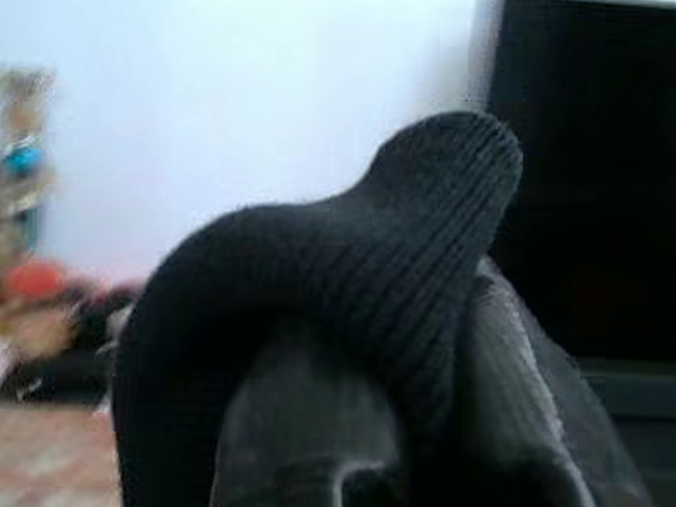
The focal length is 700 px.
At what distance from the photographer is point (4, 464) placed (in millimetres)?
667

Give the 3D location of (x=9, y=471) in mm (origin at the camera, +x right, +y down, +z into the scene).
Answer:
(-328, 218, 654)

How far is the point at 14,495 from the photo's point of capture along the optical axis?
2.016 feet

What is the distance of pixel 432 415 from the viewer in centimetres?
6.3

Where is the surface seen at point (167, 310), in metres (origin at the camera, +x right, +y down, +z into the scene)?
(-0.019, 0.006, 0.075)

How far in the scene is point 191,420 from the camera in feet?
0.26

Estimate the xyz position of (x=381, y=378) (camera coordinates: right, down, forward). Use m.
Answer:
(0.004, 0.011, 0.062)

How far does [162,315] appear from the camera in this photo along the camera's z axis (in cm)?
7.6

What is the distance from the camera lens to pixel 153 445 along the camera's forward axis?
82 mm

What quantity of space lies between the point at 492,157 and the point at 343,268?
2.8 centimetres

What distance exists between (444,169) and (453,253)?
0.01m

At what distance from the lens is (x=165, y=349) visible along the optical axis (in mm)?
77

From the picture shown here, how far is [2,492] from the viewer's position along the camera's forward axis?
61.9 centimetres

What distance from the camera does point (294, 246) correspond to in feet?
0.22
